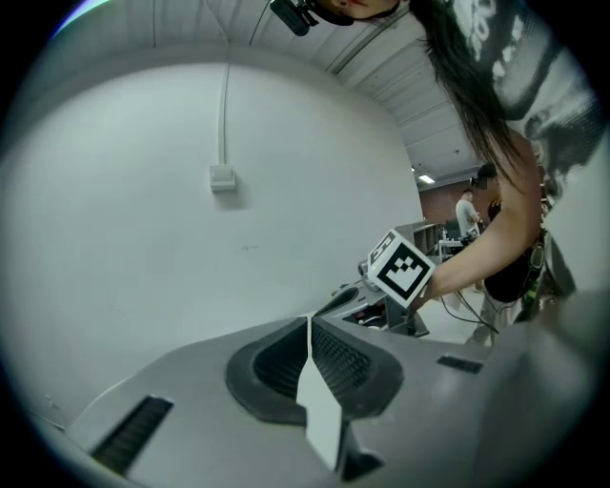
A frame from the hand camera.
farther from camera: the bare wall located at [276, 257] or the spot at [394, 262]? The bare wall located at [276, 257]
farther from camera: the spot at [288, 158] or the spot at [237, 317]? The spot at [288, 158]
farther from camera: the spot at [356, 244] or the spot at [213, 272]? The spot at [356, 244]
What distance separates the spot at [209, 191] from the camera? Approximately 45.1 centimeters
